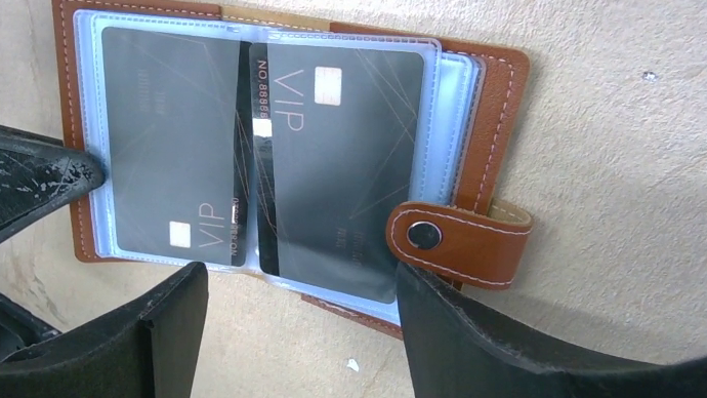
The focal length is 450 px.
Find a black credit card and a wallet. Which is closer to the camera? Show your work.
Black credit card: at (175, 74), depth ≈ 15.1 cm
Wallet: at (462, 238), depth ≈ 12.5 cm
Comparison: 12.5 < 15.1
Closer to the camera: wallet
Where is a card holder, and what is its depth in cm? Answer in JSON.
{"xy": [492, 73], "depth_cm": 11.7}
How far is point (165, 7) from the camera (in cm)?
15.0
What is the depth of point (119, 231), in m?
0.18
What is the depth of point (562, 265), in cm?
13.0
